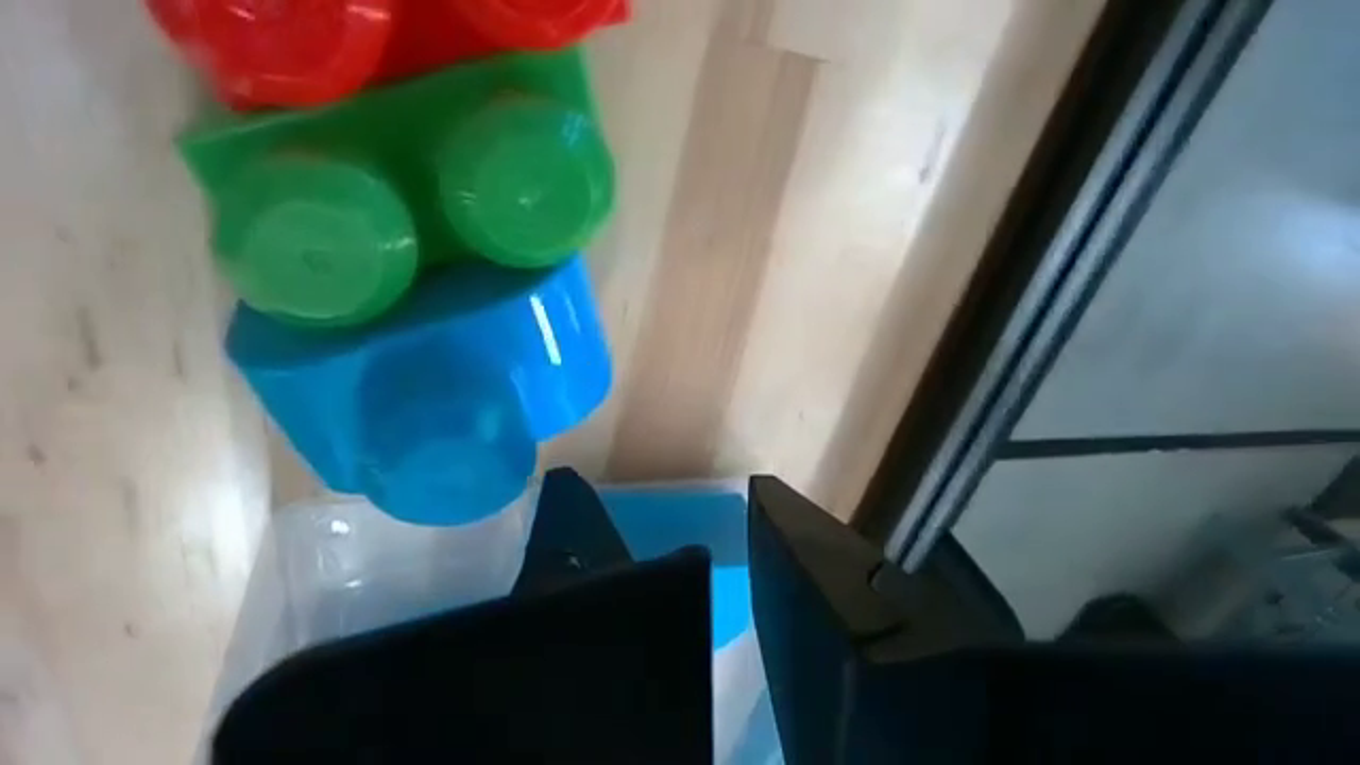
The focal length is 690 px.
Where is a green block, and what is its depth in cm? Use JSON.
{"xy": [451, 168], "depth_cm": 10.0}
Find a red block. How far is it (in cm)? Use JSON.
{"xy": [285, 52], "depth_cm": 8.5}
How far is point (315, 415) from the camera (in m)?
0.11
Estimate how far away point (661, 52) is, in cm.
13.4
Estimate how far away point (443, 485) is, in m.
0.11
